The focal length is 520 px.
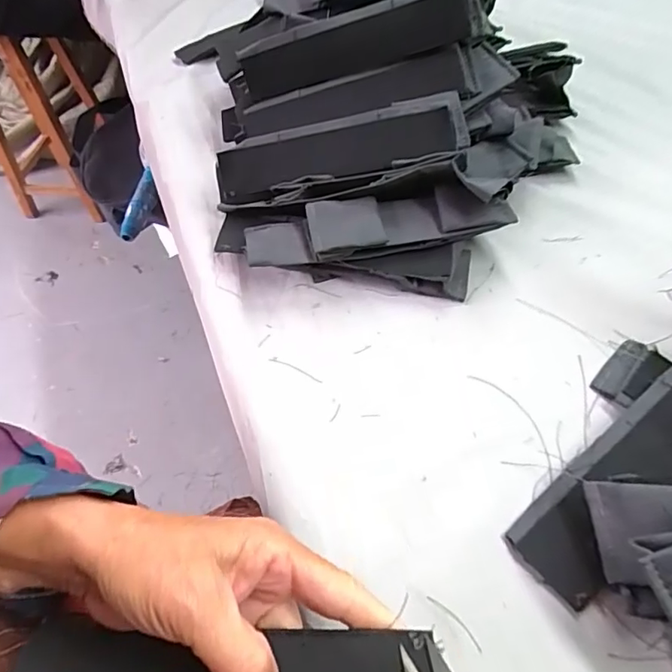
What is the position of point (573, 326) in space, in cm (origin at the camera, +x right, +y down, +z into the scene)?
(16.2, -0.9, 38.2)

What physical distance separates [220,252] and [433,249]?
17.0cm

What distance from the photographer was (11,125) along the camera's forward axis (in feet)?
5.74

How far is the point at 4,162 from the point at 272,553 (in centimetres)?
179.1

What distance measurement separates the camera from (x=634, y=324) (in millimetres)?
381

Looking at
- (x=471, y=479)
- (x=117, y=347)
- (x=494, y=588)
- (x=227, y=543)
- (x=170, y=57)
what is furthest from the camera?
(x=117, y=347)

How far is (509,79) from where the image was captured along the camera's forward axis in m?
0.43

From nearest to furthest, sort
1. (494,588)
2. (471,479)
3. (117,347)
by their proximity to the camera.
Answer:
(494,588)
(471,479)
(117,347)

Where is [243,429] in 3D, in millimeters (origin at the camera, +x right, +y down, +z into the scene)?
(-63, 61, 353)

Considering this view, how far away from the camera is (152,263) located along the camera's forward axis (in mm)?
1427

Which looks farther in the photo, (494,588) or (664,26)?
(664,26)

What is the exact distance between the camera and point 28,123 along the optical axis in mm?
1735

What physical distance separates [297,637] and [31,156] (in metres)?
1.99

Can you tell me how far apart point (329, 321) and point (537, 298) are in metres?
0.15

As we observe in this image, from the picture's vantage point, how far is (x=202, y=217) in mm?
456

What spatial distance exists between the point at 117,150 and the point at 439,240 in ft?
2.63

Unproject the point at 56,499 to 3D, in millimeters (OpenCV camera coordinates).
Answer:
(-128, 74, 233)

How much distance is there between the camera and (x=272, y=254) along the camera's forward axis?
0.39m

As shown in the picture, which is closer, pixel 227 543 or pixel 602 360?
pixel 227 543

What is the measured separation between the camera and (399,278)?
1.293ft

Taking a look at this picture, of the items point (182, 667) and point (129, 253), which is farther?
point (129, 253)

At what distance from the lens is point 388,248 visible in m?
0.39

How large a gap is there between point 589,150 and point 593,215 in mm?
95
